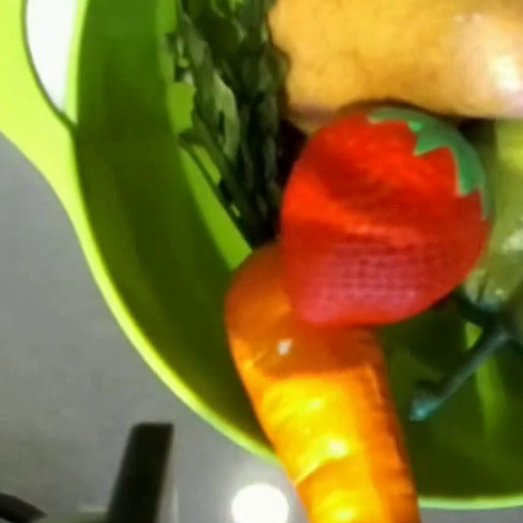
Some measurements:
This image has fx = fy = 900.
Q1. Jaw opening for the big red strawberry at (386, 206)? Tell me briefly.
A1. 4 cm, roughly.

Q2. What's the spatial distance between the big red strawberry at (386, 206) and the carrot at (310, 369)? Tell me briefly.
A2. Best guess: 4 cm.

